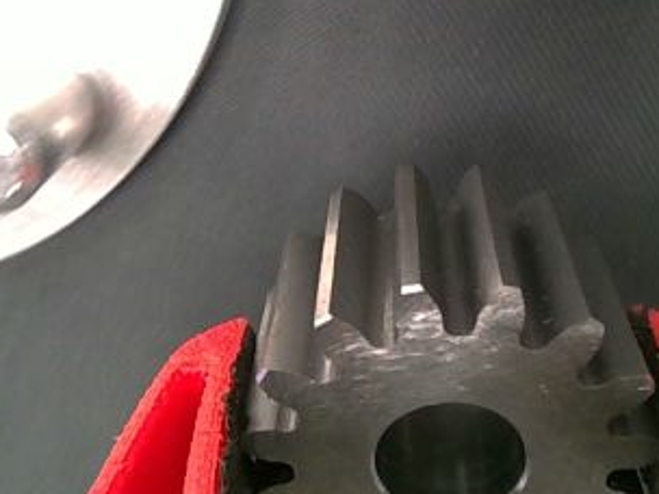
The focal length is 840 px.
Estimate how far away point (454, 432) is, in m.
0.089
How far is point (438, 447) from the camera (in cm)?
8.9
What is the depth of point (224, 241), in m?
0.130
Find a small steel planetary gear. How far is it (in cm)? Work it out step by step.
Pixel: (454, 388)
Edges: (249, 404), (641, 355)
Span in the image = √((641 - 249)² + (404 - 355)²) = 395 px
True span ≈ 3.8 cm
Distance from the camera = focal length × true span / span in the image = 840 × 3.8 / 395 = 8.1 cm
